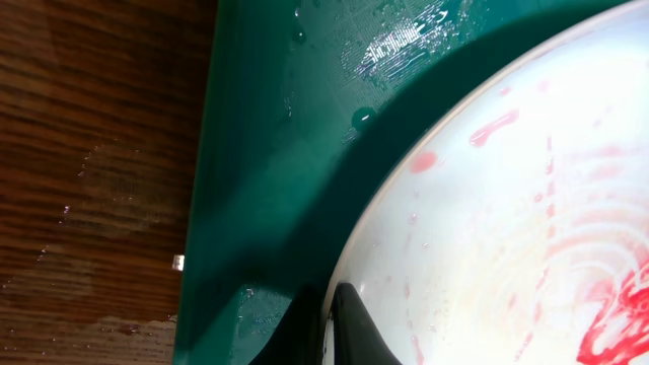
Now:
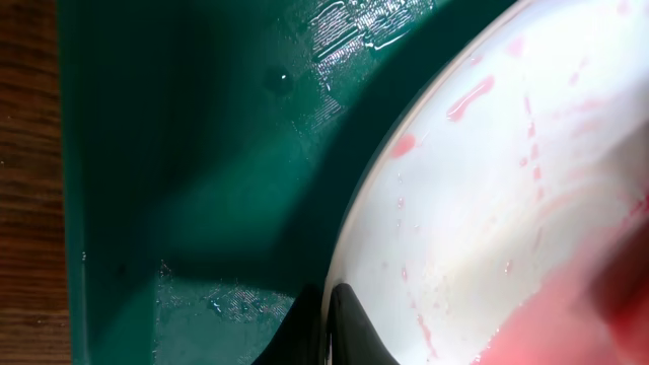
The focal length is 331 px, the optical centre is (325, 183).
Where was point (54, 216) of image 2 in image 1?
[157, 236]
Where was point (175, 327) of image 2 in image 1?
[248, 342]
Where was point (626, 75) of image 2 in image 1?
out of view
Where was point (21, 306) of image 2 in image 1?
[120, 314]
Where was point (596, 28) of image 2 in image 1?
out of view
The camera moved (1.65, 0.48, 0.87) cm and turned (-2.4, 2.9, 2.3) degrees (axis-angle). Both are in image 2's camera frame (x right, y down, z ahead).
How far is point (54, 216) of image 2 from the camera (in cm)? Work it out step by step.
Match in image 1: (157, 236)
Lens distortion: small
Corrected for the turn = (157, 236) rotated by (2.4, -2.9, -2.3) degrees = (139, 230)
Shift in x = 139 − 54 = 85 px
Pixels from centre = 139 − 325 = -186 px
Depth = (focal length × move right − pixels from centre × move ahead) / shift = (331 × 1.65 − (-186) × 0.87) / 85 = (546.15 − (-161.82)) / 85 = 707.97 / 85 = 8.3 cm
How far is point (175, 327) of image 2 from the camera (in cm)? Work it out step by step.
Match in image 1: (248, 342)
Lens distortion: small
Corrected for the turn = (248, 342) rotated by (2.4, -2.9, -2.3) degrees = (238, 330)
Shift in x = 238 − 175 = 63 px
Pixels from centre = 238 − 325 = -87 px
Depth = (focal length × move right − pixels from centre × move ahead) / shift = (331 × 1.65 − (-87) × 0.87) / 63 = (546.15 − (-75.69)) / 63 = 621.84 / 63 = 9.9 cm
